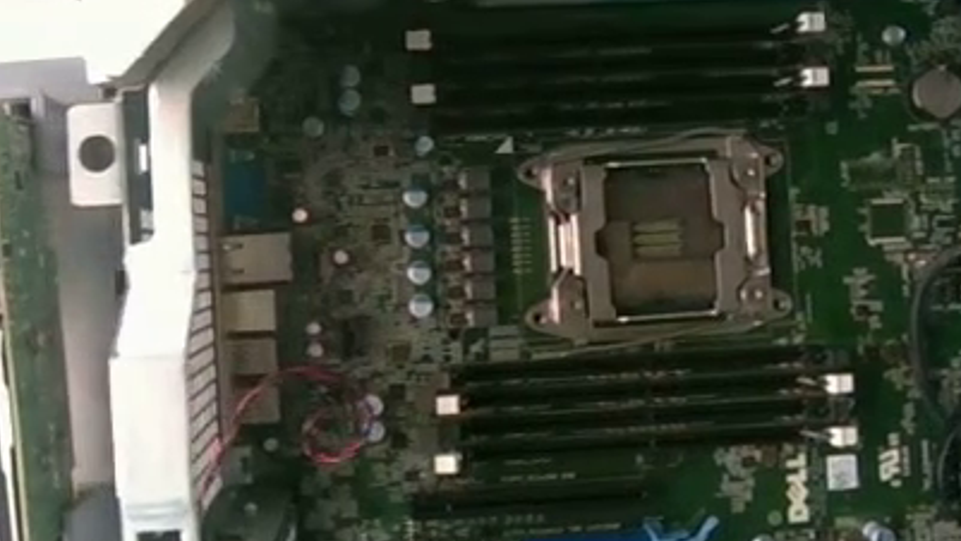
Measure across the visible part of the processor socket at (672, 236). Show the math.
Actual size ≈ 8.3 cm
Edges: (550, 244), (765, 231)
Size in pixels = √((765 − 550)² + (244 − 231)²) = 215 px
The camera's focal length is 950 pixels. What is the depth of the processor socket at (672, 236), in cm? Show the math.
Depth = focal length × actual size ÷ size in pixels = 950 × 8.3 ÷ 215 = 36.7 cm
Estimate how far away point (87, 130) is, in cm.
22.5
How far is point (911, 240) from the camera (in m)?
0.366
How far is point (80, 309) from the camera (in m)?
0.371
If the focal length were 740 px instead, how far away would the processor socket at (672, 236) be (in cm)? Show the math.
Depth = focal length × actual size ÷ size in pixels = 740 × 8.3 ÷ 215 = 28.6 cm
